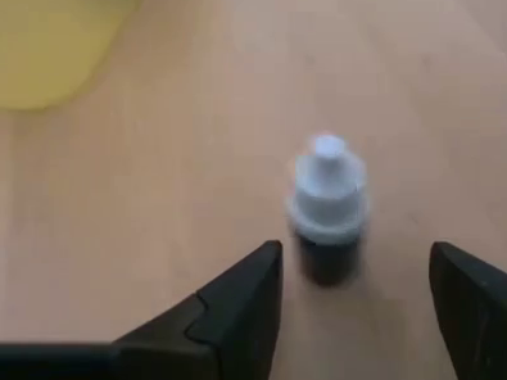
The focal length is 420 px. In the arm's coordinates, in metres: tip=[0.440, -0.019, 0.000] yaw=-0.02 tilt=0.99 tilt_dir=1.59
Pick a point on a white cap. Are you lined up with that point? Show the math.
White cap: pixel (329, 209)
Spot straight below the gripper: (354, 269)
Offset right in the image ≈ -0.006 m
Offset up in the image ≈ -0.003 m
Image right, in the arm's axes = (cos(yaw), sin(yaw)) = (cos(-0.02), sin(-0.02)) = (1.000, -0.020)
Image up, in the arm's axes = (-sin(yaw), cos(yaw)) = (0.020, 1.000)
Move = offset right · image right + offset up · image up = -0.006 · (1.000, -0.020) + (-0.003) · (0.020, 1.000) = (-0.006, -0.003) m
Goal = tip + move = (0.440, -0.019) + (-0.006, -0.003) = (0.434, -0.022) m
Length of the move = √((-0.006)² + (-0.003)²) = 0.007 m
Lined up (within 0.02 m)? 0.007 < 0.02, so yes
